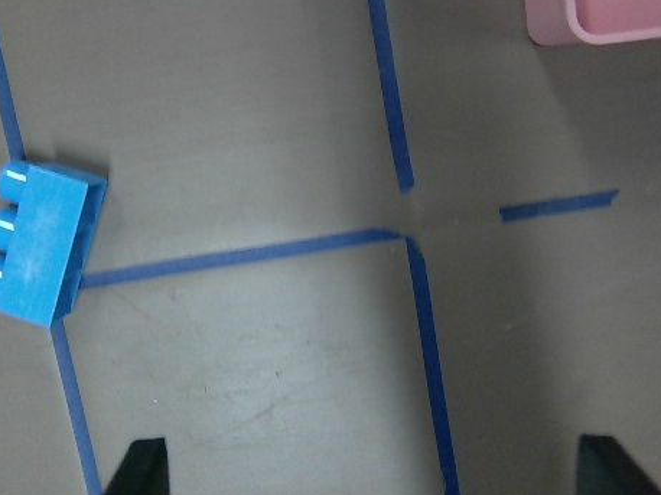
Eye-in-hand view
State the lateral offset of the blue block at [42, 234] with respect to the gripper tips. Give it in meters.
left 0.182 m
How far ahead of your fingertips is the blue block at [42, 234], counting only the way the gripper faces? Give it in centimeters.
roughly 24.0 cm
